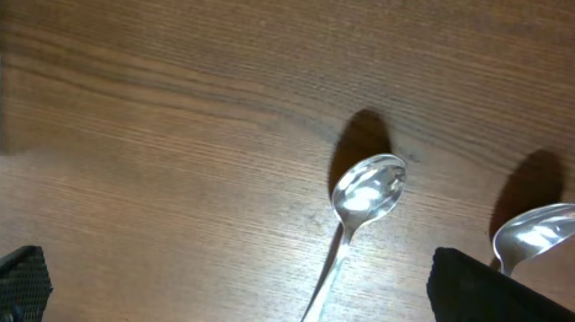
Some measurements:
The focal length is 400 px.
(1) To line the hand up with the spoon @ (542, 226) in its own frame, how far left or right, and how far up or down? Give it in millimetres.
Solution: The gripper should go 186 mm right and 87 mm down.
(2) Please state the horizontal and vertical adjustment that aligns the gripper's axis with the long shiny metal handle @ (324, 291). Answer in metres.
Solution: Move 0.064 m right and 0.161 m down.
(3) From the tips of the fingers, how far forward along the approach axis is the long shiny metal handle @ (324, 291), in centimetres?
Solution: Approx. 13.8 cm.
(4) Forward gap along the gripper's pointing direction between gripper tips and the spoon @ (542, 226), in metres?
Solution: Estimated 0.121 m.
